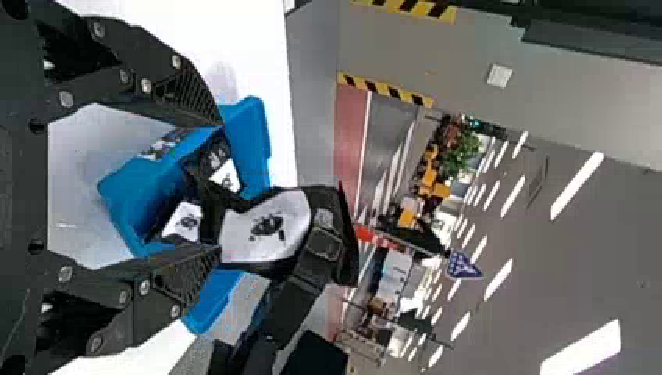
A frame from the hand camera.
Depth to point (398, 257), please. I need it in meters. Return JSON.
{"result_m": 9.039}
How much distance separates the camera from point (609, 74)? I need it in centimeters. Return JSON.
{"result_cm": 186.7}
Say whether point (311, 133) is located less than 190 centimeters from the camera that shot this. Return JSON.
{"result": false}
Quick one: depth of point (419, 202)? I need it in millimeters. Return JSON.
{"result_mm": 9502}
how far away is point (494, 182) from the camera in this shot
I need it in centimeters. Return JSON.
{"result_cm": 921.7}
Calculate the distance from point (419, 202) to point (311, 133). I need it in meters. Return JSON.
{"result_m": 7.342}
